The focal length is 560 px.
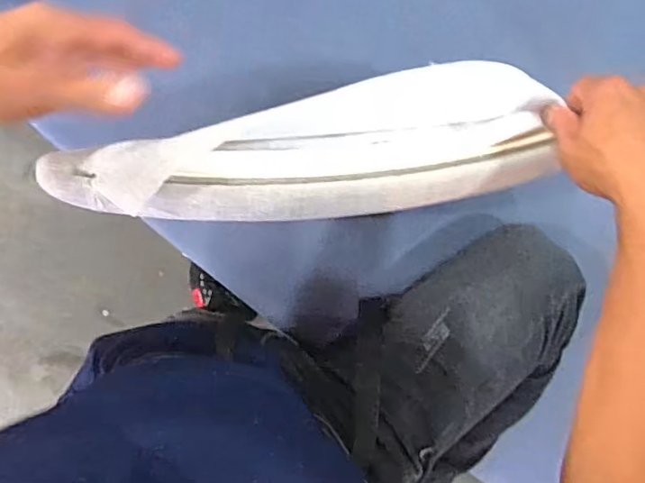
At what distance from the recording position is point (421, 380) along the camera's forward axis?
51.9 cm

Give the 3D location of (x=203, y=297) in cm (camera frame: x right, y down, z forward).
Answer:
(-27.4, 12.9, 129.3)

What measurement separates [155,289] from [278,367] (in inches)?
34.91

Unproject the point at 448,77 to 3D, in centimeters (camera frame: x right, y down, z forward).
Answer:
(9.4, -12.2, 42.1)

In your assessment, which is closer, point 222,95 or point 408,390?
point 408,390

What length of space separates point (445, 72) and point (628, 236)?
0.562 ft

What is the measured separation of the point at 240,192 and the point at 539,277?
309mm

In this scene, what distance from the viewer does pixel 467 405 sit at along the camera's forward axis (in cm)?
52.1

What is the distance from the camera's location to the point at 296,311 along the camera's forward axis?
649 mm

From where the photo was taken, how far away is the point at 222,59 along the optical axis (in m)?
0.62

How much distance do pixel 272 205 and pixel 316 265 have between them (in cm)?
23.2

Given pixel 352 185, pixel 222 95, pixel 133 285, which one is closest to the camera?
pixel 352 185

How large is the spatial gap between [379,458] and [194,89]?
1.371 feet

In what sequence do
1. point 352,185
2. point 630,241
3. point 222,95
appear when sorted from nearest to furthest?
point 630,241 < point 352,185 < point 222,95

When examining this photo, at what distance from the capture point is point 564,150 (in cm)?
40.3

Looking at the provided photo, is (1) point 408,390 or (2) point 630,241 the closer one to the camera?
(2) point 630,241

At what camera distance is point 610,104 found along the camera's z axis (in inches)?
15.00

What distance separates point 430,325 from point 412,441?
107mm

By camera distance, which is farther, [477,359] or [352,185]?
[477,359]

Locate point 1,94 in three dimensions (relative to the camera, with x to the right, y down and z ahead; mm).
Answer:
(-180, -82, 315)

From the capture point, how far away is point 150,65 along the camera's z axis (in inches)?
15.38

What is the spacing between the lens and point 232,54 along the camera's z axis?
62.6 cm

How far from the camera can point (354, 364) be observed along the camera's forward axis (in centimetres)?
55.0
